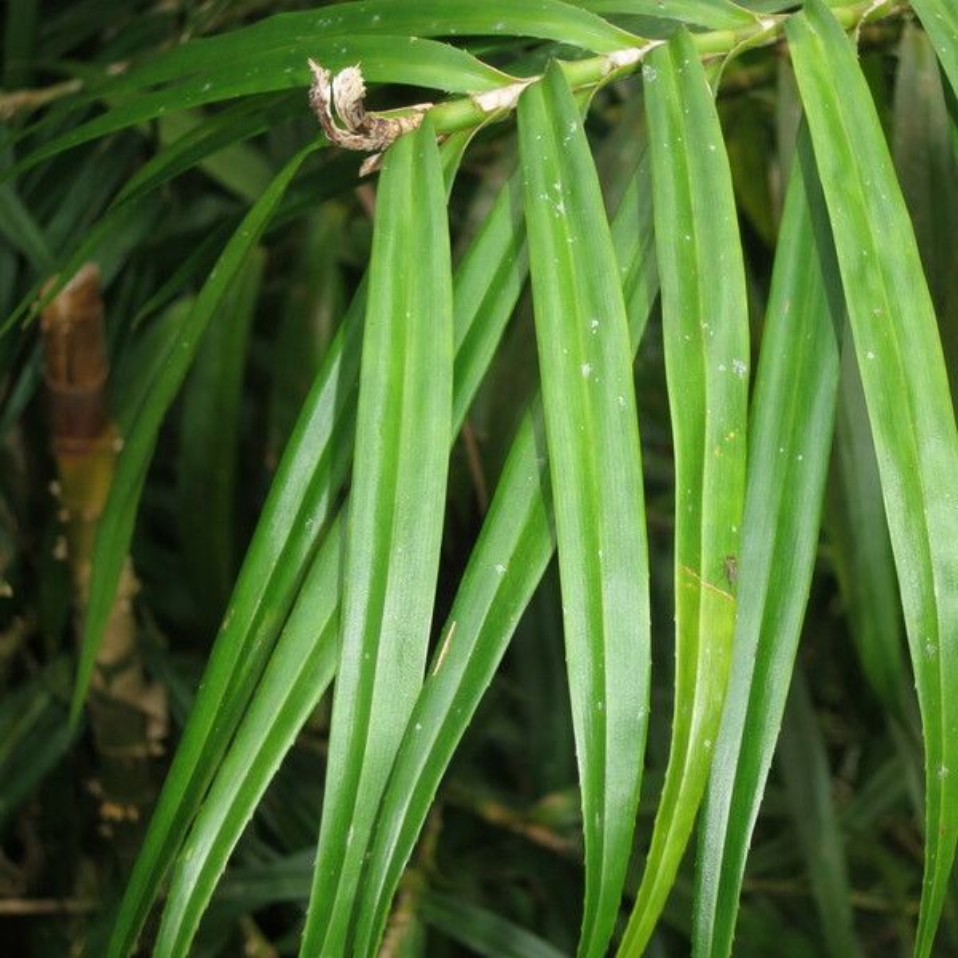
the green leaf near (696, 433) camera distance ... 46.5cm
Euclidean the yellowish dry leaf fragment near (355, 112)–the green leaf near (696, 433) ... 11.4cm
distance from camera to the point at (714, 270) ... 48.3cm
the yellowish dry leaf fragment distance from viewpoint ... 48.9cm
the point at (508, 249) z-depth ... 51.5cm
the point at (475, 597) distance from lens ... 47.3cm
the point at (508, 249) to the point at (714, 270) dist ... 5.9cm
the point at (403, 701) distance from lens ... 46.1cm
